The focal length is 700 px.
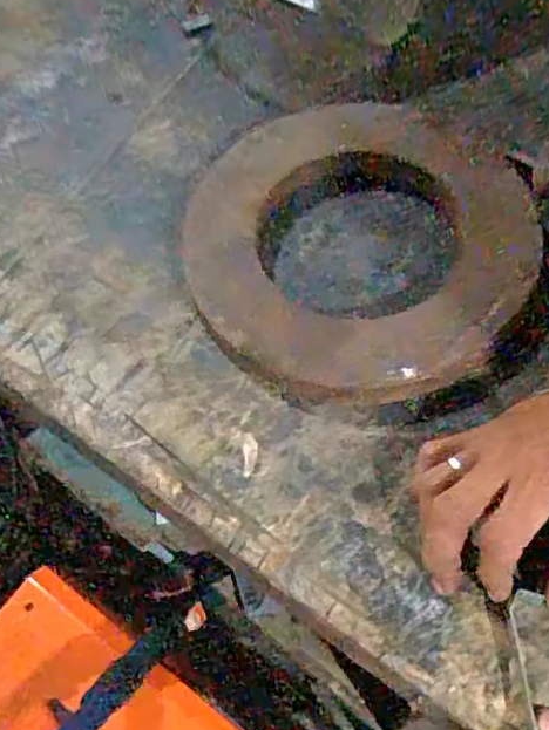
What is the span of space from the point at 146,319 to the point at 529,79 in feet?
1.158

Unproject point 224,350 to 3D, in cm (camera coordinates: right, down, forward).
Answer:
(-3.3, -0.6, 47.8)

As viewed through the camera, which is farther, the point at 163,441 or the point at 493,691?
the point at 163,441

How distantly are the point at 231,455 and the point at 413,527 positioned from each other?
0.399ft

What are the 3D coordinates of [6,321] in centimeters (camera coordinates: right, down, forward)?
(-18.8, -2.7, 50.5)

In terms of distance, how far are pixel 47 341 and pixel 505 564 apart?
332 millimetres

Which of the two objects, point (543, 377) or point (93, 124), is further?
point (93, 124)

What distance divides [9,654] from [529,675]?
1.534 feet

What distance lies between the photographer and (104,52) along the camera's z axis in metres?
0.637

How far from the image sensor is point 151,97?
0.611 metres

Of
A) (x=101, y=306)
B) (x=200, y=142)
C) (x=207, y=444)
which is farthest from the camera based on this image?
(x=200, y=142)

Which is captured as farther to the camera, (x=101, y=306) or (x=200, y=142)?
(x=200, y=142)

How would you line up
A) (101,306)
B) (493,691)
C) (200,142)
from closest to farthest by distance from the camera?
(493,691) → (101,306) → (200,142)

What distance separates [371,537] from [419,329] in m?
0.138

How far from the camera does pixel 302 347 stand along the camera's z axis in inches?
17.88

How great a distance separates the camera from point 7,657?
606mm

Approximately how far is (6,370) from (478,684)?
36.2 centimetres

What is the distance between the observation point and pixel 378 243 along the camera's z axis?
521 millimetres

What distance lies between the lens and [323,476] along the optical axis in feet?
1.409

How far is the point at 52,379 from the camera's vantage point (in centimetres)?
48.1

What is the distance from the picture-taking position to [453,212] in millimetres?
520

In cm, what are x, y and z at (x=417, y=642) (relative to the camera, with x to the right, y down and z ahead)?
(8.0, 15.6, 37.0)

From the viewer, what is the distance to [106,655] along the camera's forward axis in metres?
0.596
